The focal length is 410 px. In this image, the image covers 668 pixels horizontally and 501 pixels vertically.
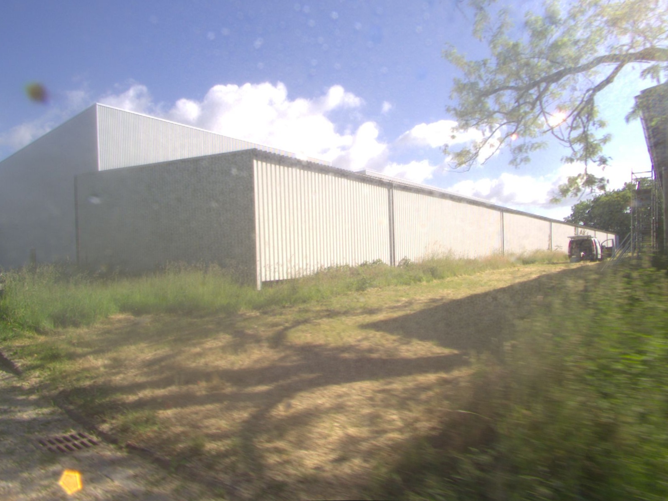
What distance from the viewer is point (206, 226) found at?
14318 mm

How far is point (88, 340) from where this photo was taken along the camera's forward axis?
7460 millimetres

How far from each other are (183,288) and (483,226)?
21.7 metres

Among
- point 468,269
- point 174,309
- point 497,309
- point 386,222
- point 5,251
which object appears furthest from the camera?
point 5,251

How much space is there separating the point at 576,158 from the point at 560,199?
1830 mm

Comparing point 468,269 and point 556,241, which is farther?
point 556,241

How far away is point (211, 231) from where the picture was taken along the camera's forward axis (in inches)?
555

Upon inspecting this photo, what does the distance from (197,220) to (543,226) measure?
1385 inches

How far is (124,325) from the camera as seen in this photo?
874 cm

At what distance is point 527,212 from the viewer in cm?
3471

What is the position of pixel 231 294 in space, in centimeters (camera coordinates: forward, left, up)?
(1063, 263, -109)

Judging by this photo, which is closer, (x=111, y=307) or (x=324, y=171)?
(x=111, y=307)

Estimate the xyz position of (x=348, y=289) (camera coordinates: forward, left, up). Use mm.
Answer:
(12339, -460, -1119)

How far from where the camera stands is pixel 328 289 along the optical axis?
11595mm

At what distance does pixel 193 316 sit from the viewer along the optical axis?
926cm

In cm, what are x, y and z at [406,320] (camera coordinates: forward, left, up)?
(824, -148, -136)

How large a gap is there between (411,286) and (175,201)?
9156mm

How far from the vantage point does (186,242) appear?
15.1 meters

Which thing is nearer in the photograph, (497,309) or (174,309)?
(497,309)

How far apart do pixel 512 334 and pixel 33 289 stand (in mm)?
11008

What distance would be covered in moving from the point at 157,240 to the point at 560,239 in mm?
42436

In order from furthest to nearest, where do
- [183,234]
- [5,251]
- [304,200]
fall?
1. [5,251]
2. [183,234]
3. [304,200]

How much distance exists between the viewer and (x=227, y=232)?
13.5 meters
